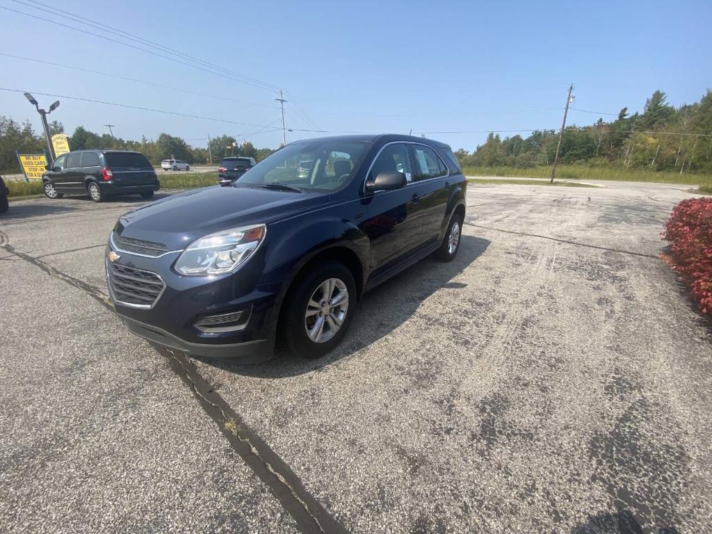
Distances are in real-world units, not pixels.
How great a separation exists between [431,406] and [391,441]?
42cm

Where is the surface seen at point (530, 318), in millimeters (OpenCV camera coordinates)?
(1858, 550, 3449)

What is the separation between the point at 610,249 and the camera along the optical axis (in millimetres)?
6137

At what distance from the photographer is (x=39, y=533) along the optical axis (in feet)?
4.62

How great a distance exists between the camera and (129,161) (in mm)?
11422

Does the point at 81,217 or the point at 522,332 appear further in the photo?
the point at 81,217

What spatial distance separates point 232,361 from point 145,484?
29.8 inches

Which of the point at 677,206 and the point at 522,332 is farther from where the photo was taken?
the point at 677,206

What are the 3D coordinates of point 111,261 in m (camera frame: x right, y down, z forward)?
(-1.80, -0.04, 2.39)

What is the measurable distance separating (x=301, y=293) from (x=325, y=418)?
2.78ft

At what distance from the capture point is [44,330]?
3018 millimetres

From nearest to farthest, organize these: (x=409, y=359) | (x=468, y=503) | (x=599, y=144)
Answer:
(x=468, y=503) < (x=409, y=359) < (x=599, y=144)

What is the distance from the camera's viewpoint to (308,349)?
2516 millimetres

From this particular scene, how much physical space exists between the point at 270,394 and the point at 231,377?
1.27 feet

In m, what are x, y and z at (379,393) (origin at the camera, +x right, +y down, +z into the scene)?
(0.17, 0.89, 2.30)

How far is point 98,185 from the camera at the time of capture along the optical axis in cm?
1105

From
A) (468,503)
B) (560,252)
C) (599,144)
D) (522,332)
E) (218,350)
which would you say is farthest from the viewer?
(599,144)

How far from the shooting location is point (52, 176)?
1209 cm

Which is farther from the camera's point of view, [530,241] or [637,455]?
[530,241]

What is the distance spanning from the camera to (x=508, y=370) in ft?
8.49

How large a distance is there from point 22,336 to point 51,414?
1.42 metres

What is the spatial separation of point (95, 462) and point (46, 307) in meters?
2.62

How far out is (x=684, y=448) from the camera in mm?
1886
